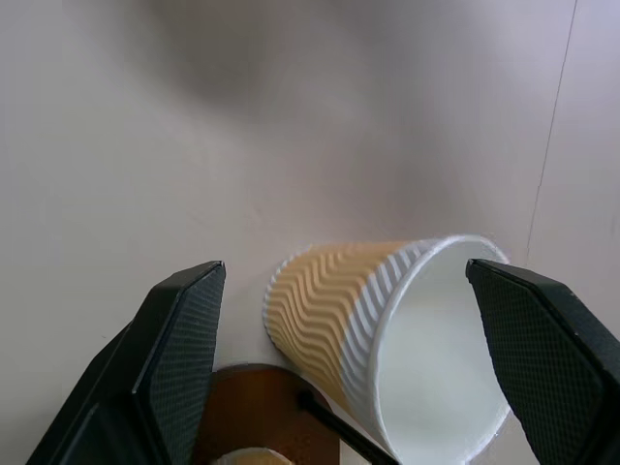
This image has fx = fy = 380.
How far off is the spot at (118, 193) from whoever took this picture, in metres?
0.151 m

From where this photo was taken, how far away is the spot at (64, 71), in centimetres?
13.8 cm

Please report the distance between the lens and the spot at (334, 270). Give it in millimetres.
147 mm

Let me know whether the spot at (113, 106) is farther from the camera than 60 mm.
yes

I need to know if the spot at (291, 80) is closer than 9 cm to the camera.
no

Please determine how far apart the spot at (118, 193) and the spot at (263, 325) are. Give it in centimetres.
8.9 cm

